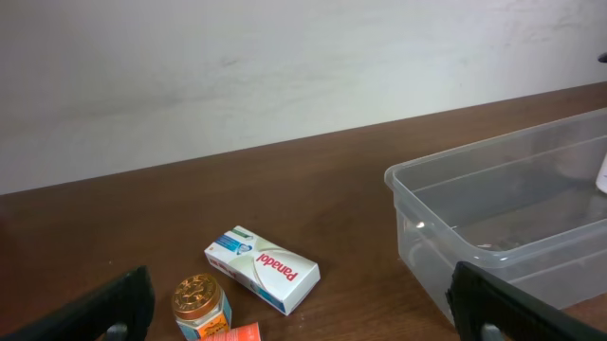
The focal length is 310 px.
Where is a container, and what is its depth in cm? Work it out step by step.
Location: (201, 306)
Edge pixels: (175, 313), (226, 299)
Apparent size = √((226 - 175)² + (313 - 299)²) = 53 px
Real size ≈ 4.0 cm
Distance from the camera = focal length × real size / apparent size = 310 × 4.0 / 53 = 23.4 cm
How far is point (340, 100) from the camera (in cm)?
60.3
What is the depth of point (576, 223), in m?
0.328
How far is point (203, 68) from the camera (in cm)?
54.3
